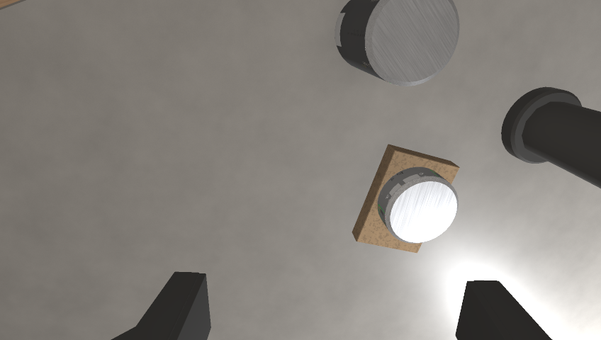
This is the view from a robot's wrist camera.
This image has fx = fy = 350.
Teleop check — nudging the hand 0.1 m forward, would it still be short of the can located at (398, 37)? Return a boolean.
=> True
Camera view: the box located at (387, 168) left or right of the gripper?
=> Right
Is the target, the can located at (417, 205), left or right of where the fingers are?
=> Right
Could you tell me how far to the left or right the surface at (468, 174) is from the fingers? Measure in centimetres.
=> 19.2 cm right
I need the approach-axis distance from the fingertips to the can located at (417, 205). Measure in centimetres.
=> About 25.5 cm
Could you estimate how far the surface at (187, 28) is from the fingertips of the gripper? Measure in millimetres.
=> About 310 mm
